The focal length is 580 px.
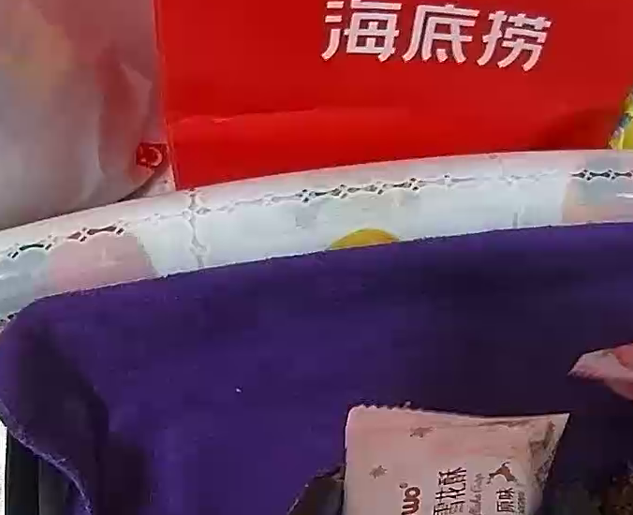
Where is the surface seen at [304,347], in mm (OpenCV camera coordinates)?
(-5, 33, 213)

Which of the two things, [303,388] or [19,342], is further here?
[303,388]

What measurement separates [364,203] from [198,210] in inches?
2.41

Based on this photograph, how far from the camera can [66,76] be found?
22.5 centimetres

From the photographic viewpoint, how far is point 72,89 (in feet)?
0.758

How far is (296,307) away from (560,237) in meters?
0.112

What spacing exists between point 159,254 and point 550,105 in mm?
186

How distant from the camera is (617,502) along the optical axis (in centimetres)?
13.9

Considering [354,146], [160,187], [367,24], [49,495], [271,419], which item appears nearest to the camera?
[49,495]

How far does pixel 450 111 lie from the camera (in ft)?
0.829

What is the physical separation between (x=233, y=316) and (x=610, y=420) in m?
0.147

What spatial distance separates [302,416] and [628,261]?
16.0 cm

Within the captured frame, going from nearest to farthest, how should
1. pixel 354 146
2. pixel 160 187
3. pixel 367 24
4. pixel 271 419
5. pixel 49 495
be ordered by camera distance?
pixel 49 495 → pixel 271 419 → pixel 367 24 → pixel 354 146 → pixel 160 187

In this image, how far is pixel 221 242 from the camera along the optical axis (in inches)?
8.02

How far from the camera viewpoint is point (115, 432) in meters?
0.189

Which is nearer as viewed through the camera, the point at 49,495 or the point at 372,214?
the point at 49,495

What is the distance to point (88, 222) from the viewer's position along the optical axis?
20.2 cm

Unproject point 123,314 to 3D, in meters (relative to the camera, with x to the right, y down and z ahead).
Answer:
(-0.068, 0.017, 0.194)

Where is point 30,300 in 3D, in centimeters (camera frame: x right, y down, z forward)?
(-10.3, 1.1, 18.9)

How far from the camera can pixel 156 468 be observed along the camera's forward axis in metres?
0.181

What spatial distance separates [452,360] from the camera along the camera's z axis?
213mm

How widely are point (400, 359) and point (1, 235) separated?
0.162 meters

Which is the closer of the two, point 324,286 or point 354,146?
point 324,286
